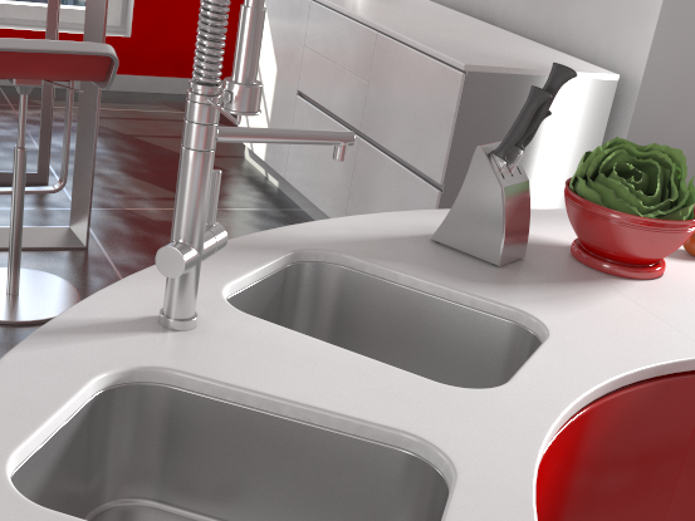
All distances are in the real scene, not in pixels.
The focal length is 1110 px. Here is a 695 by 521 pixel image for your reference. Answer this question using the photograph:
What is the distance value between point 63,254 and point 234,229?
0.76 metres

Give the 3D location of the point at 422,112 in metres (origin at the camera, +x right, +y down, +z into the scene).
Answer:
(0.25, -0.49, 3.73)

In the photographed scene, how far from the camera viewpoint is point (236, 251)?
5.49 feet

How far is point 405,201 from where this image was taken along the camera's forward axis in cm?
384

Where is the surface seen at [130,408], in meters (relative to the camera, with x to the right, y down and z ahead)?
(-0.25, 0.17, 1.29)

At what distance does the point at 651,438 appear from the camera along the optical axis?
1600 mm

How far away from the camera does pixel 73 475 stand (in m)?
1.23

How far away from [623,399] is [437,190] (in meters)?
2.19

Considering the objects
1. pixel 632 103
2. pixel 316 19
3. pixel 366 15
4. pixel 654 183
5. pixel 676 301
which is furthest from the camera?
pixel 316 19

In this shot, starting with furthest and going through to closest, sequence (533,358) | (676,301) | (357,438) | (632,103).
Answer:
(632,103), (676,301), (533,358), (357,438)

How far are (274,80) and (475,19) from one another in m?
0.91

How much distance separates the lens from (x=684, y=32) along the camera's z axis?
3.32 m

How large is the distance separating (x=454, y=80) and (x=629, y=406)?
217 centimetres

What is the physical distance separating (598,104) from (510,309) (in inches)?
90.7

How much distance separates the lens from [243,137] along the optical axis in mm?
1335

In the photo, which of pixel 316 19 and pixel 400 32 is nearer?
pixel 400 32

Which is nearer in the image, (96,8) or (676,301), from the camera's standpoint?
(676,301)

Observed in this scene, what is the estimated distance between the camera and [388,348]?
1.75 meters

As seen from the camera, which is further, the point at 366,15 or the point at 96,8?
the point at 366,15

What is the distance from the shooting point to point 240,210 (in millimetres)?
4579

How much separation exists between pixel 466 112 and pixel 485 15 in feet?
3.85

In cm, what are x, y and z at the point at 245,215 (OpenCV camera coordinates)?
(-42, -18, 453)

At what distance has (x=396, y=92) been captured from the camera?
3.89 m
